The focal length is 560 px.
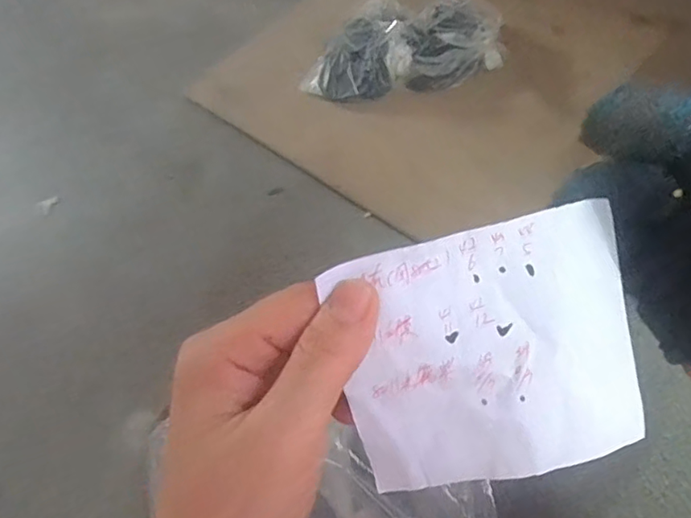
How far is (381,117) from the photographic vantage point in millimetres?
882

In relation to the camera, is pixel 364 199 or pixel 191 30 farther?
pixel 191 30

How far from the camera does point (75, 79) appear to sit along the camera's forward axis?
1078mm

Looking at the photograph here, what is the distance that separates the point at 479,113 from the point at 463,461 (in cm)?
76.3

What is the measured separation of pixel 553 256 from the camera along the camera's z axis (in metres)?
0.185

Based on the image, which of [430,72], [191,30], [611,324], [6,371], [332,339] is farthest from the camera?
[191,30]

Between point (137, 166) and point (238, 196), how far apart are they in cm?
18.9

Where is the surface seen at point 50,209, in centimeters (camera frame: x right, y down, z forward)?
(-45.5, -7.7, 91.6)

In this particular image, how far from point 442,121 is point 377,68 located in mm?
131

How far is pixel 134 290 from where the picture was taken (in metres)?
0.796

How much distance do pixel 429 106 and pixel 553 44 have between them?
26.3 cm

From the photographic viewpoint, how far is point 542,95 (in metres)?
0.878

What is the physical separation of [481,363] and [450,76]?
0.788 meters

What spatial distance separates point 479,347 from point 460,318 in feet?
0.040

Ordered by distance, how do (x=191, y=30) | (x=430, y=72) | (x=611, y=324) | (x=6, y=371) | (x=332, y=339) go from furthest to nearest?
1. (x=191, y=30)
2. (x=430, y=72)
3. (x=6, y=371)
4. (x=611, y=324)
5. (x=332, y=339)

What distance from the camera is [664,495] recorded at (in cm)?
57.9

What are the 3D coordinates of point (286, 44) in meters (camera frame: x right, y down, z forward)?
(-0.103, -0.391, 1.032)

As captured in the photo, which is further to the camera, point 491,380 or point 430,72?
point 430,72

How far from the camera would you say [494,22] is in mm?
897

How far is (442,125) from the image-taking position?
873 mm

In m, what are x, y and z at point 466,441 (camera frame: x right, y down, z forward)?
(0.045, 0.067, 0.199)

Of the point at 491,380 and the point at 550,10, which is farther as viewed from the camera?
the point at 550,10

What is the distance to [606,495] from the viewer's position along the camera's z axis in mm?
581
